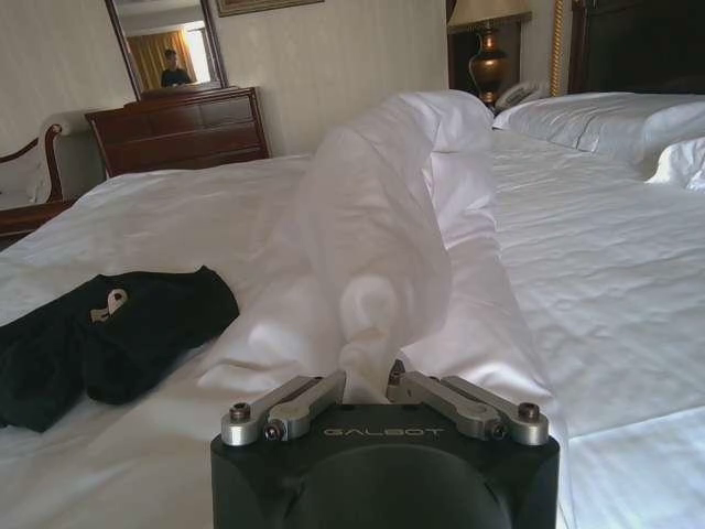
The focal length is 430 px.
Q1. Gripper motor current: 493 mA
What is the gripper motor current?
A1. The gripper motor current is 493 mA.

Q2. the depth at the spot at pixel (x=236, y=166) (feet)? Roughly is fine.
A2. 5 ft.

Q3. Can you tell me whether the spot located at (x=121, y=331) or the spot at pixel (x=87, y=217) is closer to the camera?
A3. The spot located at (x=121, y=331).

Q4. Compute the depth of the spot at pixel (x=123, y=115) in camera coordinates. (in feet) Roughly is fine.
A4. 9 ft.

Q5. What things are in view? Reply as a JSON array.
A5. ["bed", "white bedding", "dark cloth item", "robot gripper", "dresser", "mirror", "lamp", "telephone", "chair", "picture frame"]

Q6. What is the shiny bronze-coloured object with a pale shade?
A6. A table lamp

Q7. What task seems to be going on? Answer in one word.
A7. Bedmaking

